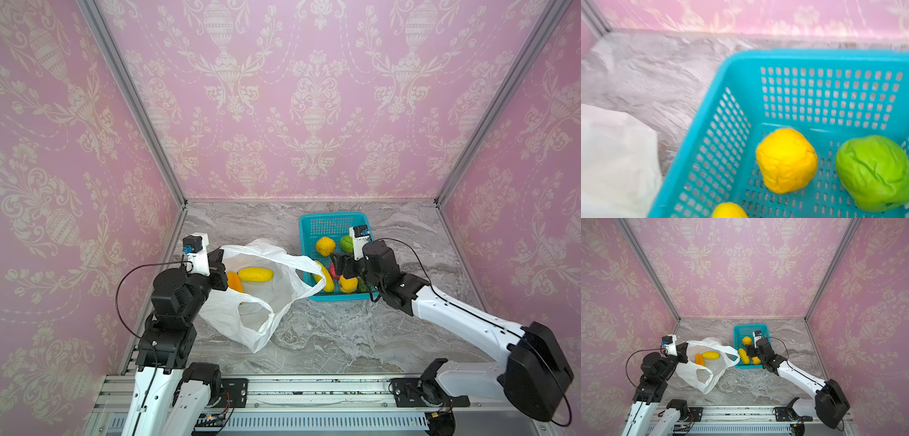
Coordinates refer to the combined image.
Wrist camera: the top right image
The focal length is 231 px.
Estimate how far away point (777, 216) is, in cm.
28.6
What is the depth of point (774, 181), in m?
0.262
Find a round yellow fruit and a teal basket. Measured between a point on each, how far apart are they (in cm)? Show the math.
Round yellow fruit: at (787, 160), depth ≈ 25.2 cm
Teal basket: at (845, 56), depth ≈ 26.5 cm
Gap in the image plane ≈ 13.0 cm
Depth gap = 26.5 - 25.2 = 1.3 cm
Straight-line distance = √(gap in the image plane² + depth gap²) = √(13.0² + 1.3²) = 13.1 cm
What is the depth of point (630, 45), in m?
0.588
